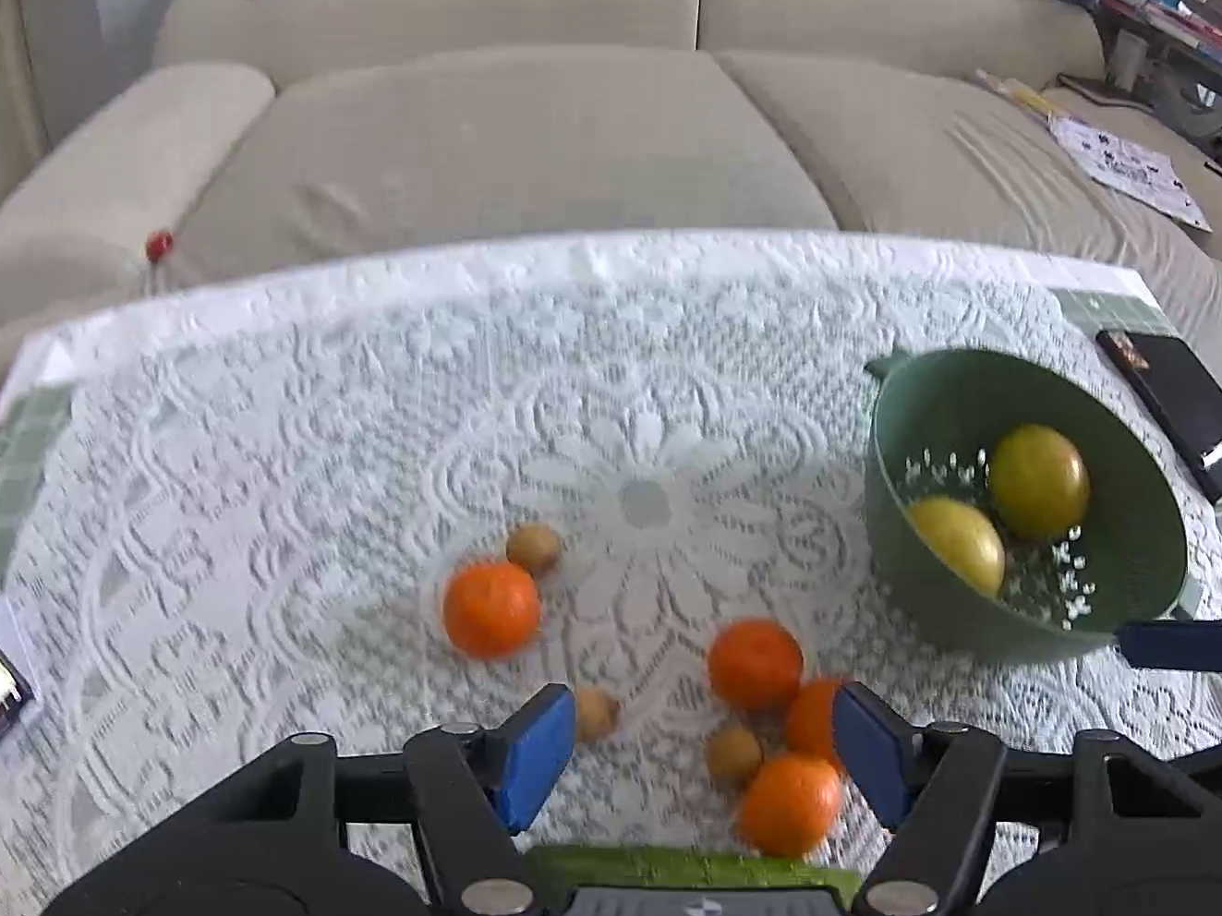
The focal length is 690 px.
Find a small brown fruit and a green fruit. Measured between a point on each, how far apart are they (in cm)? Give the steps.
Small brown fruit: pixel (531, 544), depth ≈ 33.4 cm
Green fruit: pixel (957, 531), depth ≈ 32.3 cm
Offset across the image ≈ 21.0 cm
Depth offset = 33.4 - 32.3 = 1.1 cm
Distance = sqrt(offset across the image^2 + depth offset^2) = sqrt(21.0^2 + 1.1^2) = 21.0 cm
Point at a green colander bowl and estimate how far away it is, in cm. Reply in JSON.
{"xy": [941, 402], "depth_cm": 39.3}
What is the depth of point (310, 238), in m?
0.524
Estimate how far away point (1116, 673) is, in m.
0.355
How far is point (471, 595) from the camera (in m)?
0.295
